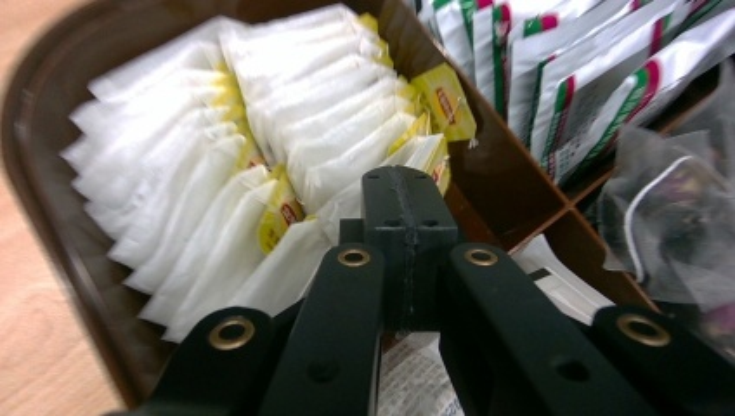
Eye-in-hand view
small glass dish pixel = Can't see any small glass dish
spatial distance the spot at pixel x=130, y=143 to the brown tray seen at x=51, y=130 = 2.0 centimeters
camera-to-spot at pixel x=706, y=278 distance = 10.2 centimeters
